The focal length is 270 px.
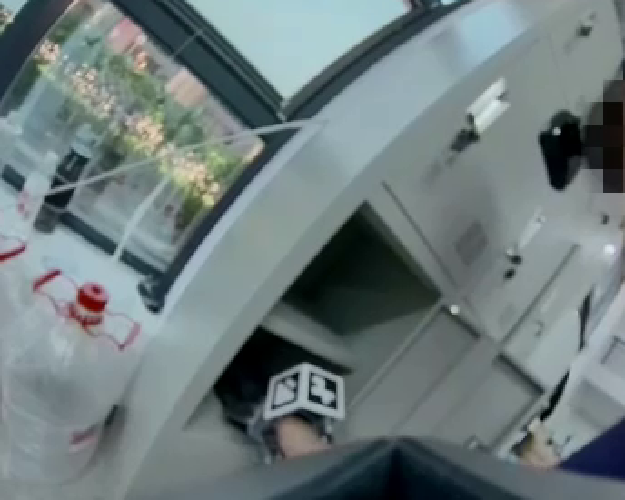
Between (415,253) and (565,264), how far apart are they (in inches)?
23.11

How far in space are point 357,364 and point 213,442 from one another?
0.29m

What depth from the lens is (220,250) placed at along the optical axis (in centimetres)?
60.7

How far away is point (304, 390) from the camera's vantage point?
32.6cm

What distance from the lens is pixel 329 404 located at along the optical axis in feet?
1.10

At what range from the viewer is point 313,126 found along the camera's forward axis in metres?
0.79

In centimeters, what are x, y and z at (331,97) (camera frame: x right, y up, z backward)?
(4.3, 50.7, -89.0)

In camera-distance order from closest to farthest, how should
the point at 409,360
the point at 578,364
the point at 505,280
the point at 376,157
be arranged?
the point at 376,157, the point at 409,360, the point at 505,280, the point at 578,364

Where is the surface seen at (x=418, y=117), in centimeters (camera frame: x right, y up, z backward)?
(12.1, 16.9, -31.4)

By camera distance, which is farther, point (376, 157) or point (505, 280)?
point (505, 280)

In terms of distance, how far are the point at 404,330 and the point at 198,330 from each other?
0.35 metres

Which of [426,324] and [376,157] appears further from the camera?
[426,324]

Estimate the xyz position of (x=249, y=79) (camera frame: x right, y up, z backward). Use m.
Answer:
(-0.212, 0.531, -0.841)

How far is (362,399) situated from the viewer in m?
0.43

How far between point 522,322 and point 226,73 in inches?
44.44

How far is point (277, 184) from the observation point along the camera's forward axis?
590mm

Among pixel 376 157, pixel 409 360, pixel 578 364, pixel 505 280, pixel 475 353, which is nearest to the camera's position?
pixel 376 157

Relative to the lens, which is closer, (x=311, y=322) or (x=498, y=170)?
(x=498, y=170)

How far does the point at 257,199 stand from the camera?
0.65 m

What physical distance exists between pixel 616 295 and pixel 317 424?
6.75 m

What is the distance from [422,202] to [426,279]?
13.4 cm

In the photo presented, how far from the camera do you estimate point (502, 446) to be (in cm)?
28.8

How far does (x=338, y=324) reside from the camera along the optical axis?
61.6 cm
